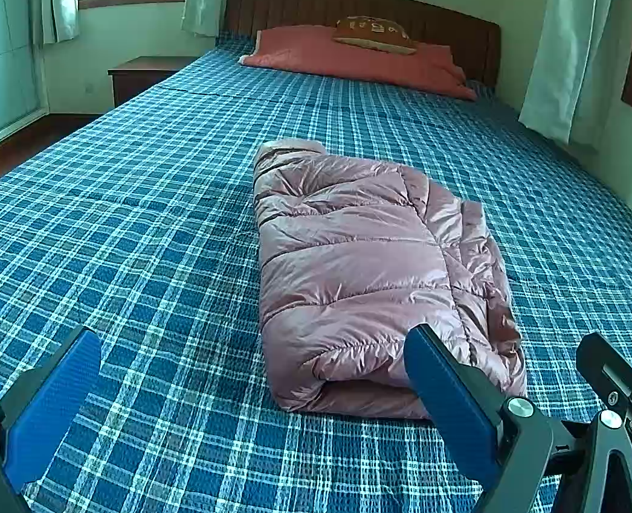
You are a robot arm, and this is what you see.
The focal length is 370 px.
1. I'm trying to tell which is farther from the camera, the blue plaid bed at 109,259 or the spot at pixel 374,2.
The spot at pixel 374,2
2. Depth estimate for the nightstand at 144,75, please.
155.2 centimetres
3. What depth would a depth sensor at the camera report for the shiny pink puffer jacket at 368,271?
32.7 centimetres
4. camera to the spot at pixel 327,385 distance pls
28.3 centimetres
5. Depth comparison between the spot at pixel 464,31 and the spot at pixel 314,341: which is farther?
The spot at pixel 464,31
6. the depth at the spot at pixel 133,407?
26.7 centimetres
